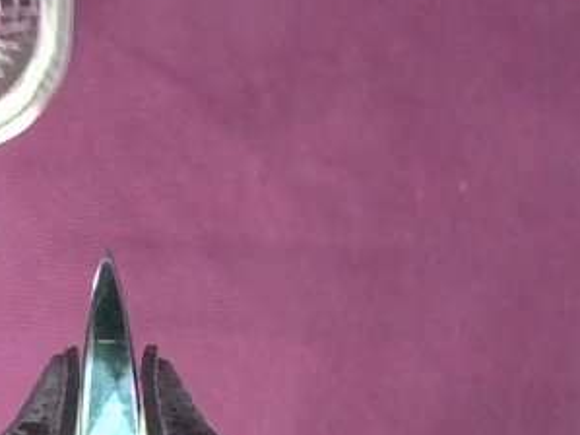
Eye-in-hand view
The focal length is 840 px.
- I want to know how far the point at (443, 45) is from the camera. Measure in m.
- 0.237 m
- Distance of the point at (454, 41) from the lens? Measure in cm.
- 23.7 cm
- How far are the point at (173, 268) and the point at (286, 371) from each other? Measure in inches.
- 2.0 in
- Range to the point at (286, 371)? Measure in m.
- 0.274 m
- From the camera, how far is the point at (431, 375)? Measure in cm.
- 28.0 cm
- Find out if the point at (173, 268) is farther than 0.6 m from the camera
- no
